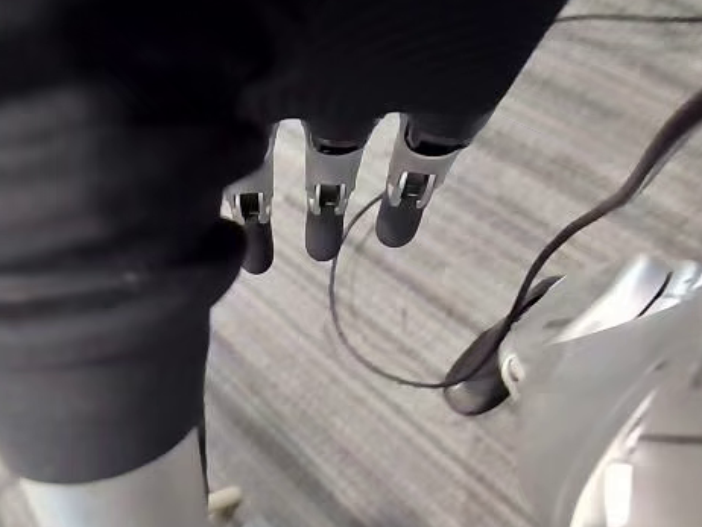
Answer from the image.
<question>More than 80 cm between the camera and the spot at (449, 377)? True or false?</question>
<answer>False</answer>
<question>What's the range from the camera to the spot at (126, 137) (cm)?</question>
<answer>I'd say 4.7 cm.</answer>
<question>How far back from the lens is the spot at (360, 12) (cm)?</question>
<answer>Somewhere near 6.4 cm.</answer>
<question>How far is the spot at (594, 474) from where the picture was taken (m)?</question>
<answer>Estimated at 0.165 m.</answer>
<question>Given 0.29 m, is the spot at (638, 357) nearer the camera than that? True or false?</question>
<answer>True</answer>
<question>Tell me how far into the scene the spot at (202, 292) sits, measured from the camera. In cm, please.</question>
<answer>Looks like 6.0 cm.</answer>
